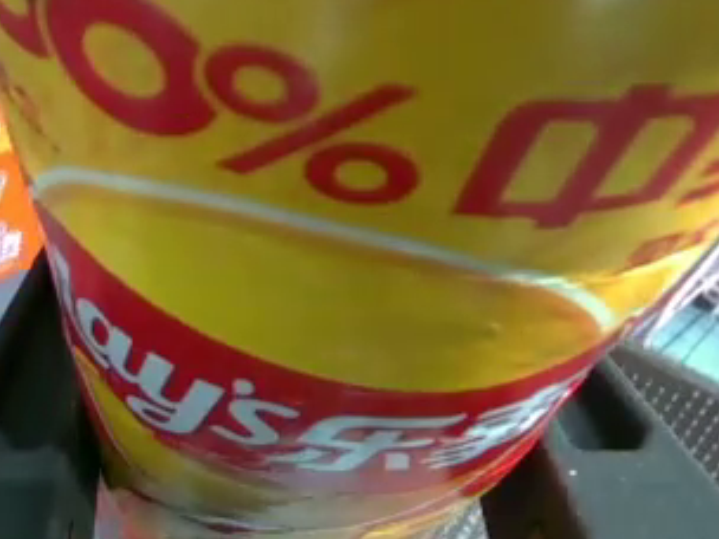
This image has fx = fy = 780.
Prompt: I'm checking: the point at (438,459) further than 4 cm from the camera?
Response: yes

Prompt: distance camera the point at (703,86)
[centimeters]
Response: ~4.6 cm

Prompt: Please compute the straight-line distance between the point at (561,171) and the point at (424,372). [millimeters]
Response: ~21 mm

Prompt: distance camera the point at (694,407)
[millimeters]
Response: ~671 mm

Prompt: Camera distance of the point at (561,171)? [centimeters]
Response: ~4.9 cm

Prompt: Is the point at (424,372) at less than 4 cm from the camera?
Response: no

